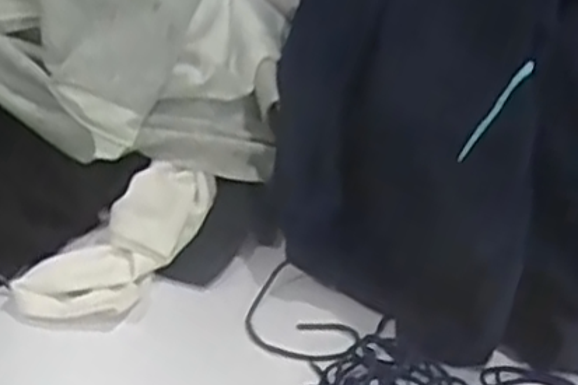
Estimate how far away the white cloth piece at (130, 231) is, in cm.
80.8
